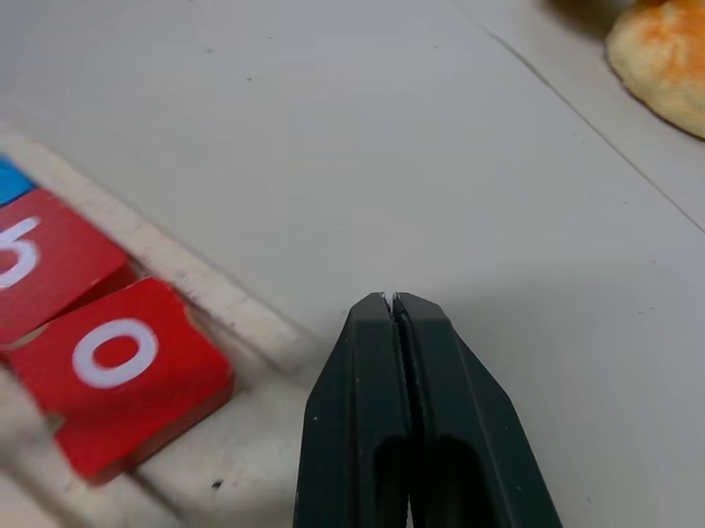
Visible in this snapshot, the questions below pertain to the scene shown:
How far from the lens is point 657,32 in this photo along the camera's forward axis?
0.571 ft

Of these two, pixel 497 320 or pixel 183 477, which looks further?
pixel 497 320

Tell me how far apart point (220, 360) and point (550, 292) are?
0.280 feet

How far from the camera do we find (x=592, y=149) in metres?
0.154

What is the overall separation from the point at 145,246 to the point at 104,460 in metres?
0.049

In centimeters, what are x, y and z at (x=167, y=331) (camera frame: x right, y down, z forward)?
(-3.6, 1.4, 8.9)

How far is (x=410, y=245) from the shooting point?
0.387 feet

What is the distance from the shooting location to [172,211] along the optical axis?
0.111 metres

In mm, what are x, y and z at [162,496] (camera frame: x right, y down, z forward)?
(-33, 42, 78)

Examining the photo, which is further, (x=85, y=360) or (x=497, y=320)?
(x=497, y=320)

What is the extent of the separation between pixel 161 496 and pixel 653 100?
210mm

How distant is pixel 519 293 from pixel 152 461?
9.3 centimetres

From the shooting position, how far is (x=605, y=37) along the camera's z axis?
0.197 metres

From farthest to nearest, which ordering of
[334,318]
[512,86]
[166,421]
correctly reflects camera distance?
[512,86], [334,318], [166,421]

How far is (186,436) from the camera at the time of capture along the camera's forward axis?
0.085m

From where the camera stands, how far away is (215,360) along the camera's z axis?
88 mm

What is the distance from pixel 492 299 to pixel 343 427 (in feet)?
0.212

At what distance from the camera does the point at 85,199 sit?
0.356 ft

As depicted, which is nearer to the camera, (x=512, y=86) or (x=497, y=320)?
(x=497, y=320)

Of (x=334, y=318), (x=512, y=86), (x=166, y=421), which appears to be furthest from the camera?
(x=512, y=86)

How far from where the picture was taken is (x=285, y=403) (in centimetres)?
9.2

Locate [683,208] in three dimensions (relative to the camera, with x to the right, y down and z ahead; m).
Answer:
(0.113, -0.018, 0.144)

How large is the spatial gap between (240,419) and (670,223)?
14.3cm
